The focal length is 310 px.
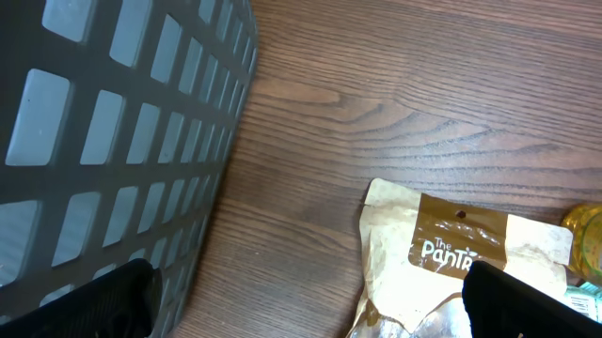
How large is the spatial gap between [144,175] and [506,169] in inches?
10.76

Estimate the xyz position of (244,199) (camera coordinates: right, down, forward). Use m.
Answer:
(-0.055, 0.028, 0.292)

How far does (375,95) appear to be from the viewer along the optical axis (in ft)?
0.896

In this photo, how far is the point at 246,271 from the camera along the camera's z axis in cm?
29.3

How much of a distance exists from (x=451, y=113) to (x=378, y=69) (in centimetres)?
7.4

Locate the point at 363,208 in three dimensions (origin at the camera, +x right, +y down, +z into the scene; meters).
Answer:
(0.053, 0.033, 0.262)

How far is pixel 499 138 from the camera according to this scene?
0.847 feet

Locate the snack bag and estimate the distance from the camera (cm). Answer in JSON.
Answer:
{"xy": [451, 246], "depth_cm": 23.6}

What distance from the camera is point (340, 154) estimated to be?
278mm

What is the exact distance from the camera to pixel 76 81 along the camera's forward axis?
0.093 m

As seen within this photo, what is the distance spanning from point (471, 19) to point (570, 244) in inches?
7.80

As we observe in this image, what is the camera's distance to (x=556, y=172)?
9.91 inches

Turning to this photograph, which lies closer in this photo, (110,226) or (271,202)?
(110,226)

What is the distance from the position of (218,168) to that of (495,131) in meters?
0.240

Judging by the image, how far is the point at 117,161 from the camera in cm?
12.4

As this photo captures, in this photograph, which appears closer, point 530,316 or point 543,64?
point 530,316

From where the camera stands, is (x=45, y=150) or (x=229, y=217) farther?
(x=229, y=217)

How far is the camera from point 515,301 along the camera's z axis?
2.81 inches
